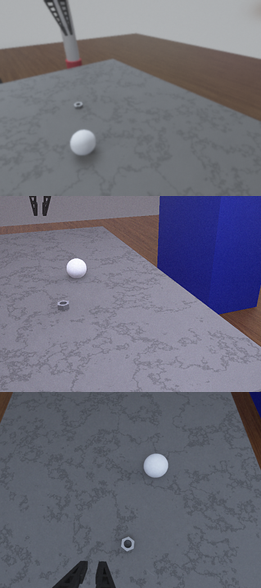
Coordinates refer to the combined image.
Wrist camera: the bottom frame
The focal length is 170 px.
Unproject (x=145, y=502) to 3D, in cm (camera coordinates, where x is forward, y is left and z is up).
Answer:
(40.8, -3.5, -2.9)

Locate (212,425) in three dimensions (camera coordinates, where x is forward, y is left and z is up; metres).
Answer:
(0.509, -0.226, 0.182)

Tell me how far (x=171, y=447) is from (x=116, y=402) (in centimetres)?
24.0

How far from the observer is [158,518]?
15.42 inches

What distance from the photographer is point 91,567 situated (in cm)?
34.5

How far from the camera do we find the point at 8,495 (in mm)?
411

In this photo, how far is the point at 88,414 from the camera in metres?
0.53

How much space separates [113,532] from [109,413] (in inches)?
14.47

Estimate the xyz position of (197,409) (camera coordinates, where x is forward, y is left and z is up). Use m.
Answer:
(0.537, -0.198, 0.240)

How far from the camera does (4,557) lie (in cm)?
34.8

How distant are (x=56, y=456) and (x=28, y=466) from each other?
0.08 metres

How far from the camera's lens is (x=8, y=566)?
1.118 ft

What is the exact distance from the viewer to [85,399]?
0.56 metres

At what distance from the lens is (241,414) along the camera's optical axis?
1.50 metres

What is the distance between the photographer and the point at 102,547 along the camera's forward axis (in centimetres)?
36.3
